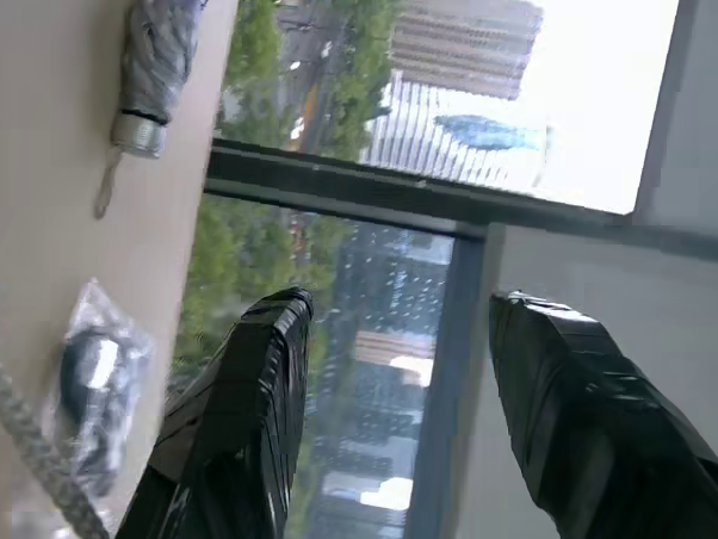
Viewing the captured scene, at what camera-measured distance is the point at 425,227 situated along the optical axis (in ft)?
2.958

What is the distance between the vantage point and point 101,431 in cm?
35.0

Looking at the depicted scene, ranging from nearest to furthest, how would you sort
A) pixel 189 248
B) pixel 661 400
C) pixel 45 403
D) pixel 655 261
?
pixel 661 400, pixel 45 403, pixel 189 248, pixel 655 261

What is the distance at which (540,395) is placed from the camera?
7.5 centimetres

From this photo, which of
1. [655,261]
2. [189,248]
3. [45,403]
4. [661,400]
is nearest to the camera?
[661,400]

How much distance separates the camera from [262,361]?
0.223 feet

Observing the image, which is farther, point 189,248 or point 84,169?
point 189,248

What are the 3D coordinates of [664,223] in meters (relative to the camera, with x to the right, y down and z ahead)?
(0.541, -0.082, 0.835)

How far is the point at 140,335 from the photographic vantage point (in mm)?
412

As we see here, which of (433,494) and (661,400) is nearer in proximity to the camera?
(661,400)

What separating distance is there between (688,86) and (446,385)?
0.688 m

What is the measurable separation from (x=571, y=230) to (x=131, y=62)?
2.509 ft

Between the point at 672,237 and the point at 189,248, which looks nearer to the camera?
the point at 189,248

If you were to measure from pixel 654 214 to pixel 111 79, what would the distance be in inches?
34.08

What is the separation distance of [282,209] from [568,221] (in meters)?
0.541

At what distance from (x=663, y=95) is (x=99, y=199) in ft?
3.071

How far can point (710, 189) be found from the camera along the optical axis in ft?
2.724

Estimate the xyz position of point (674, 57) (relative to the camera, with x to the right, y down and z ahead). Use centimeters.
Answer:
(56.6, -38.1, 84.2)

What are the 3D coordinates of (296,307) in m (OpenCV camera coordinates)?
(-0.012, 0.007, 0.088)

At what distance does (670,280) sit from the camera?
2.712ft

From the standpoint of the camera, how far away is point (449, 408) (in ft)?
2.842

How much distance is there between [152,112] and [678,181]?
878 millimetres

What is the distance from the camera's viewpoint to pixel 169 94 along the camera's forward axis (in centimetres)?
33.1
